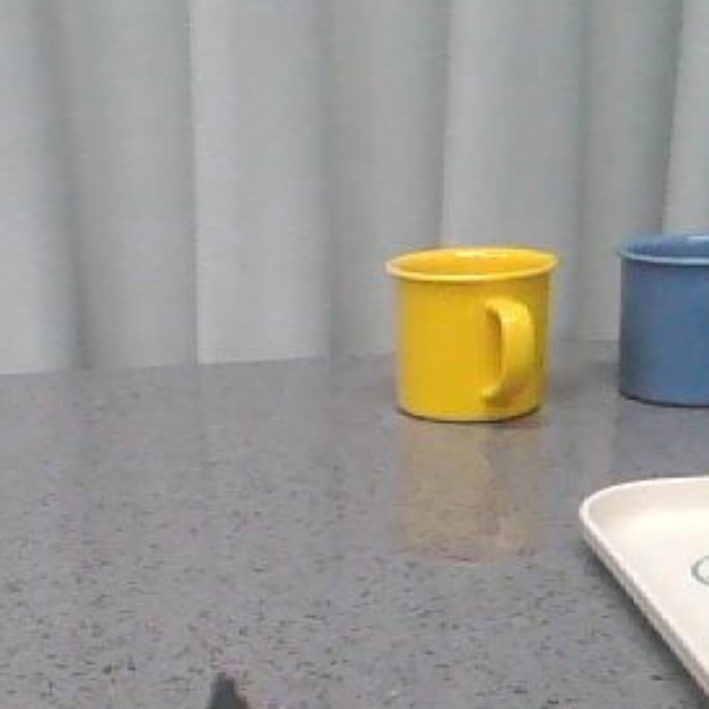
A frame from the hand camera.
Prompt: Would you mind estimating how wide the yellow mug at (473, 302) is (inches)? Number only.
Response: 2.5

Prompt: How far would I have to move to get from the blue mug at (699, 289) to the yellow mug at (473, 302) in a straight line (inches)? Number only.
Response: 3.8

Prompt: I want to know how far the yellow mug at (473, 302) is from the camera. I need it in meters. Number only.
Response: 0.559

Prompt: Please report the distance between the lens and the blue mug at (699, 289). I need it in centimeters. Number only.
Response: 55.8

